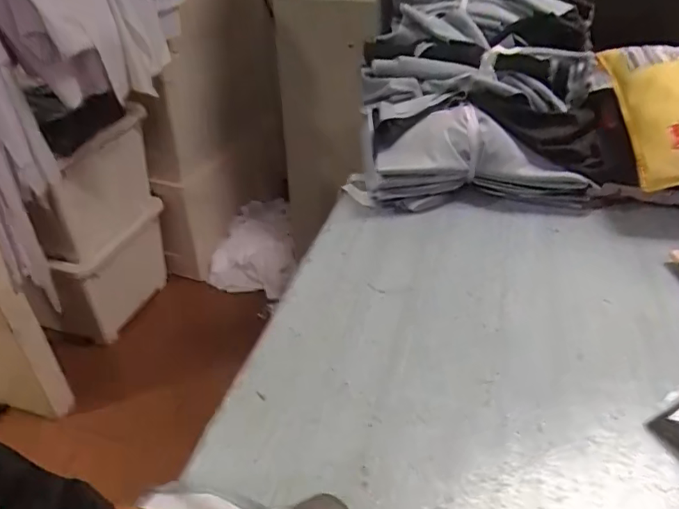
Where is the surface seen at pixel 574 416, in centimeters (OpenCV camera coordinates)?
(19.7, 13.5, 44.3)

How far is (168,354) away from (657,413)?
124.4cm

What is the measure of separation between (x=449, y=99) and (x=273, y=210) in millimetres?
1285

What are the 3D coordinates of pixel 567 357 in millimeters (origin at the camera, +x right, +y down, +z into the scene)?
(214, 97, 498)

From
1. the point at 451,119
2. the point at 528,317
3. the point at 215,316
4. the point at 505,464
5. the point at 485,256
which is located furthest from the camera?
the point at 215,316

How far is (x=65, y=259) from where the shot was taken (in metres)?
1.376

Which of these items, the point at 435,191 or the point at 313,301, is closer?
the point at 313,301

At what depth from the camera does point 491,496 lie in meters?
0.390

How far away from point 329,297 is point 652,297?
1.150 feet

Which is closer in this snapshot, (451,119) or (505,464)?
(505,464)

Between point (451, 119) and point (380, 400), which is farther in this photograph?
point (451, 119)

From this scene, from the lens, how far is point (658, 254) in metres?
0.643

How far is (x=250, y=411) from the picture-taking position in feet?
1.489

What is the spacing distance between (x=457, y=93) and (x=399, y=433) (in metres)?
0.530

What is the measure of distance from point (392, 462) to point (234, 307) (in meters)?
1.175

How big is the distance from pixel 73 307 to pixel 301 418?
1.247 meters

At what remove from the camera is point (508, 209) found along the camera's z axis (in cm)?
74.2

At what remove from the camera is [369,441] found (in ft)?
1.402

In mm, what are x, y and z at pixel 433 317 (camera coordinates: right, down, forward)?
(97, 65, 545)

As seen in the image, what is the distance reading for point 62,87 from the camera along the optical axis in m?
1.146

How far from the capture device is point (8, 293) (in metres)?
1.156

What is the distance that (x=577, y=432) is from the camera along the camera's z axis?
431 millimetres

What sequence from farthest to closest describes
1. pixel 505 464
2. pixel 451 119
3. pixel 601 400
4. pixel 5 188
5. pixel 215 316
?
pixel 215 316, pixel 5 188, pixel 451 119, pixel 601 400, pixel 505 464
